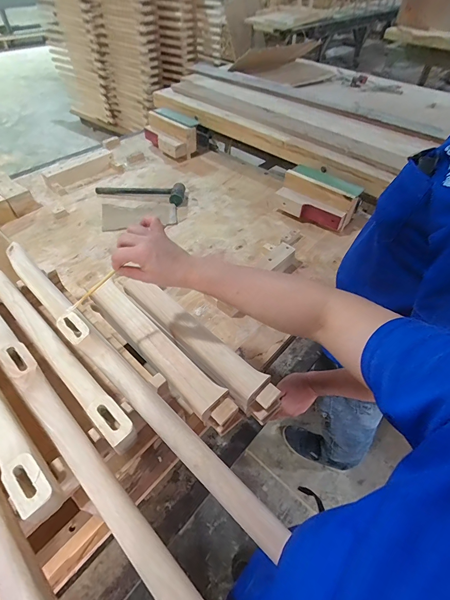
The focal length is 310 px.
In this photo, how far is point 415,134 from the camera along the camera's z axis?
3.942 ft

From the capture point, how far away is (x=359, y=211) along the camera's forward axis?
1.141 metres

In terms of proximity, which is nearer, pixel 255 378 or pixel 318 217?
pixel 255 378

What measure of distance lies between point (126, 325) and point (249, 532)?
1.239ft

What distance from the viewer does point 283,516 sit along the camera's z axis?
1167 mm

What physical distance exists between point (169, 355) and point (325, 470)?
1.037 meters

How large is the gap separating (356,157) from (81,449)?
1118 mm

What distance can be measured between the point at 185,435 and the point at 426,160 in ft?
1.546

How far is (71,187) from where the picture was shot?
116.2 cm

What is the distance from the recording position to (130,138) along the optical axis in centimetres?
139.9

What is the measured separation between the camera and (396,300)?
52.5 centimetres

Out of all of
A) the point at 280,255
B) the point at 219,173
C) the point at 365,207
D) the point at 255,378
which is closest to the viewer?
the point at 255,378

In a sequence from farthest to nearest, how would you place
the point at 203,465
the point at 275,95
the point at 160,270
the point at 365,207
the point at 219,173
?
the point at 275,95, the point at 219,173, the point at 365,207, the point at 160,270, the point at 203,465

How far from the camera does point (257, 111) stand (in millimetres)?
1235

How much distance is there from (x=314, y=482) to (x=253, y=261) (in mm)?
923

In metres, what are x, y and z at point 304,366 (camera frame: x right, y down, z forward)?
(0.189, 0.159, 0.736)

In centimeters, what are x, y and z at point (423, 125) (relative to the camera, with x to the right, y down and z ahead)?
(80.0, -70.1, 124.5)

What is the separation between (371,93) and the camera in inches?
71.24

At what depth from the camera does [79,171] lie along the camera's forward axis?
3.796ft

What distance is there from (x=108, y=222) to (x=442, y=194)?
36.26 inches

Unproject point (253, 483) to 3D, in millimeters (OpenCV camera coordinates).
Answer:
(113, 728, 1225)
